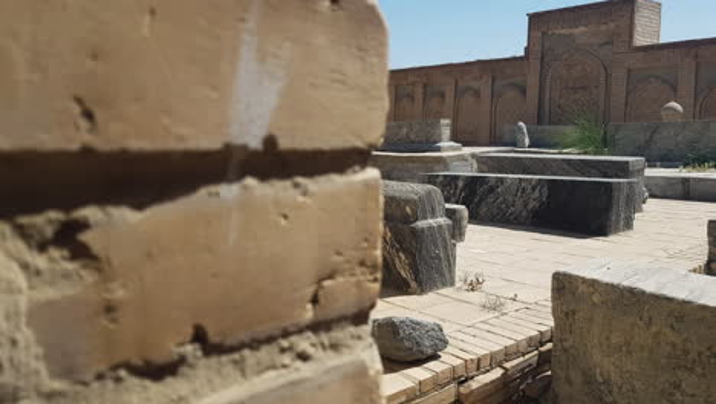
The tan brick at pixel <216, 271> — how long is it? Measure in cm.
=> Approximately 24.0cm
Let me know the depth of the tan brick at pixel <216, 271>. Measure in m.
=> Approximately 0.624m
